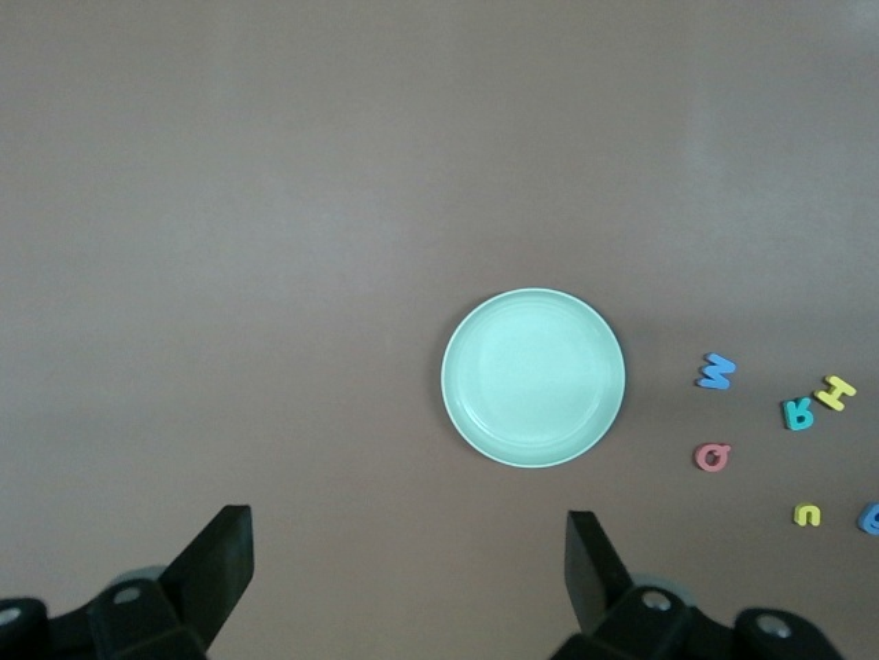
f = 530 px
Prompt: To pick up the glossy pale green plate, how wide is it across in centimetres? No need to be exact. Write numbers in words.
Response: twenty centimetres

